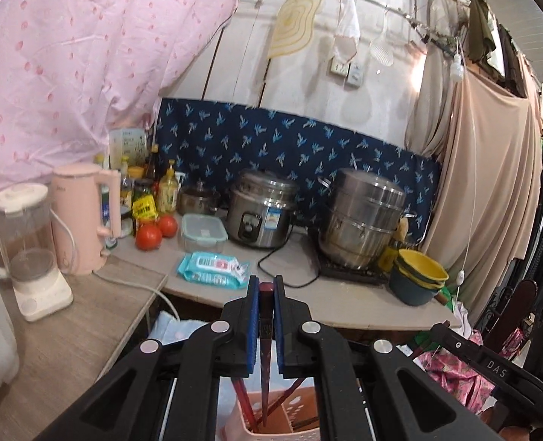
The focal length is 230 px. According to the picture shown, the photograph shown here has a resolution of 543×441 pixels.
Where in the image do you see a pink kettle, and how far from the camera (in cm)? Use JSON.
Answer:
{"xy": [85, 218], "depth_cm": 37.7}

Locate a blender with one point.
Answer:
(28,248)

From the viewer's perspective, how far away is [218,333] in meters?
0.072

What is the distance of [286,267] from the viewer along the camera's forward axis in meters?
0.764

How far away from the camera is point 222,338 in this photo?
0.071m

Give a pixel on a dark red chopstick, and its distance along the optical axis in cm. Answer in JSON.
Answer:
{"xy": [265, 357], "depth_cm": 10.7}

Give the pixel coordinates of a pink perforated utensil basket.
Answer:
[271, 438]

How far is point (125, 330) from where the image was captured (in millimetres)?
327

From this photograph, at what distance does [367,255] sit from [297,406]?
580 mm

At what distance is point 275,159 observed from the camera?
0.997 m

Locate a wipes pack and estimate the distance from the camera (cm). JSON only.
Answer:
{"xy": [213, 269], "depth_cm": 57.9}

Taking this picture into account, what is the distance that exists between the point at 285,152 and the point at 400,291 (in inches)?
28.95

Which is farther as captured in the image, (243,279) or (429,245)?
(429,245)

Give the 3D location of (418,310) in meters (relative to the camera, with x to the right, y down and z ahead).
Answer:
(0.540, 0.327, 0.676)

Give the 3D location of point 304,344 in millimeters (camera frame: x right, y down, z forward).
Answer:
(12, 44, 73)

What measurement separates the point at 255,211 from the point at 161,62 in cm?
70.7

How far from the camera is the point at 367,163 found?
3.250ft

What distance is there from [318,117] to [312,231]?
0.556 m

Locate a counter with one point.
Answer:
(303,297)

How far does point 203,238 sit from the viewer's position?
0.676 metres

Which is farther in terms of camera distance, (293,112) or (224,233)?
(293,112)

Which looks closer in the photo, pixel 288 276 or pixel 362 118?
pixel 288 276

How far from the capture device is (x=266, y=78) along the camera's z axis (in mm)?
968
